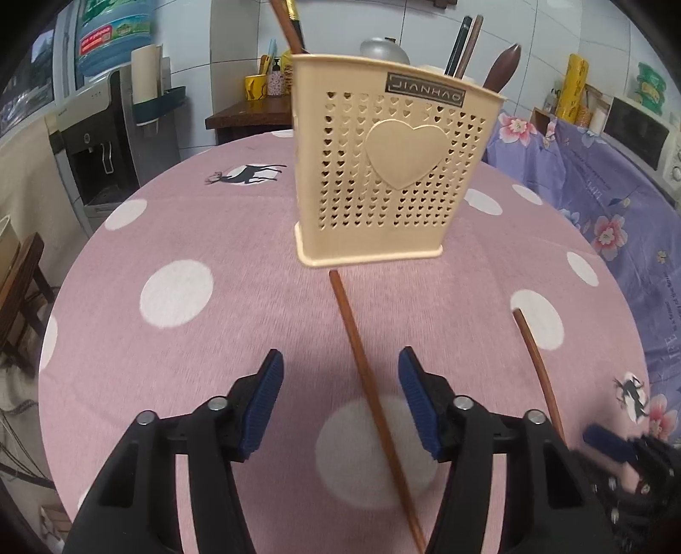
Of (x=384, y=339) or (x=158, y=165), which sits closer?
(x=384, y=339)

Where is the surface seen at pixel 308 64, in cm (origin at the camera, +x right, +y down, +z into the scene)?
(-1.6, -10.9, 9.3)

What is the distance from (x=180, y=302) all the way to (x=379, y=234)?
163 mm

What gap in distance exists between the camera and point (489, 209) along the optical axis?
30.9cm

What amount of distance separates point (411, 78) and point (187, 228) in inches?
9.44

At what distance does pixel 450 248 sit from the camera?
0.24 meters

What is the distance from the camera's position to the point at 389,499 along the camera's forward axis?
0.336 feet

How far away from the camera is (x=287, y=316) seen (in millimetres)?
176

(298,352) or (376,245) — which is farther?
(376,245)

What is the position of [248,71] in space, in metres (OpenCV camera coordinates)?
(-0.364, -0.839, 0.716)

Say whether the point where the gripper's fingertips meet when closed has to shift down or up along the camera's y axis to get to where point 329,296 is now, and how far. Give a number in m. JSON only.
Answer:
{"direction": "up", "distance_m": 0.027}

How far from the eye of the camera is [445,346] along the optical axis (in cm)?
16.9

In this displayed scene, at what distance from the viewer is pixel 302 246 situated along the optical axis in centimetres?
20.3

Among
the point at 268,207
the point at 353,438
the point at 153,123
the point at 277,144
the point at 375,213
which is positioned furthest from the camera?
the point at 153,123

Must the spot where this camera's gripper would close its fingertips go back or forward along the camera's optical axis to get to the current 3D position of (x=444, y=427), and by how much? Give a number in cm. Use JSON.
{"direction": "back", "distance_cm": 6.2}

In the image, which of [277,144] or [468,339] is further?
[277,144]

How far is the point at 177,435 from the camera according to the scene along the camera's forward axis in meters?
0.06

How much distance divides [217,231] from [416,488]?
10.26 inches

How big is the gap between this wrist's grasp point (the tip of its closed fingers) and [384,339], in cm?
4.9

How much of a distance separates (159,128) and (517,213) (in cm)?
88.3

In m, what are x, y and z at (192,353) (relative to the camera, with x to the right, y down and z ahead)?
(-0.098, 0.045, 0.149)

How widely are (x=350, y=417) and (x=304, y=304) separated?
8.5cm

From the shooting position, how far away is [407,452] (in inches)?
4.76

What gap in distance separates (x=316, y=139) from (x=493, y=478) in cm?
22.7

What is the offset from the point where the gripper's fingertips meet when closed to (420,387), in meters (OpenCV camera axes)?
(0.030, 0.003, -0.042)

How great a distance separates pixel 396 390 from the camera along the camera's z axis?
14.7cm

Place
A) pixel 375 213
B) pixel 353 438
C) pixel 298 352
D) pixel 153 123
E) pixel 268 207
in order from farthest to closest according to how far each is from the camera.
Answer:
1. pixel 153 123
2. pixel 268 207
3. pixel 375 213
4. pixel 298 352
5. pixel 353 438
